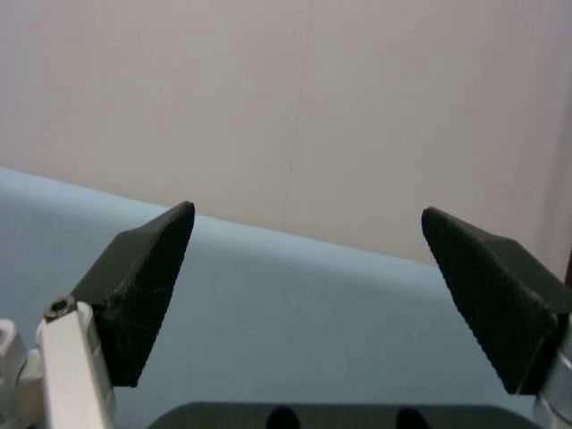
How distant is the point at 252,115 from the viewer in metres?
0.791

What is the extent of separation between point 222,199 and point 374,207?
16.93 inches

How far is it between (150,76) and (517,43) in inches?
38.66

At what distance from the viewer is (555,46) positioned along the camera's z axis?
77.6 cm

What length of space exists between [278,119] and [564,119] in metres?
0.793

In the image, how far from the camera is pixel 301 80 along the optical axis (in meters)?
0.787

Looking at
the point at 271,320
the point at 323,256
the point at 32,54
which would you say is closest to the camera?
the point at 323,256

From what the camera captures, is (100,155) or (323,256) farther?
(100,155)

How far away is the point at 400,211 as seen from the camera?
824mm

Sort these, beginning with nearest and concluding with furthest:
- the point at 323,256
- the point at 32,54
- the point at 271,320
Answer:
the point at 323,256 → the point at 271,320 → the point at 32,54

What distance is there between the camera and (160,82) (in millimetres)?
756

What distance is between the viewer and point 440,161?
0.812 metres

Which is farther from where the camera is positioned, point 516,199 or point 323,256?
point 516,199

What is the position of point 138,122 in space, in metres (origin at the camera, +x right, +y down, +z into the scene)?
(-0.385, -0.185, 0.762)

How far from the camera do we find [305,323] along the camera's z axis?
51.0 cm

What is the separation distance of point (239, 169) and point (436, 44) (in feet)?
1.954

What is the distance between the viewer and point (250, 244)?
380 millimetres

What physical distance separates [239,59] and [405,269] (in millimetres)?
613

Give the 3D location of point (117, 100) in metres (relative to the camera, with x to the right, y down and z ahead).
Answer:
(-0.434, -0.226, 0.750)

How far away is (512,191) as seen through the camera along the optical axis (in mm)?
819

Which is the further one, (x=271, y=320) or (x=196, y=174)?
(x=196, y=174)

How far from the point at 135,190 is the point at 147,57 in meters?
0.264

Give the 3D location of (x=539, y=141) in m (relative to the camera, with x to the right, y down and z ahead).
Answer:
(0.716, -0.156, 0.803)
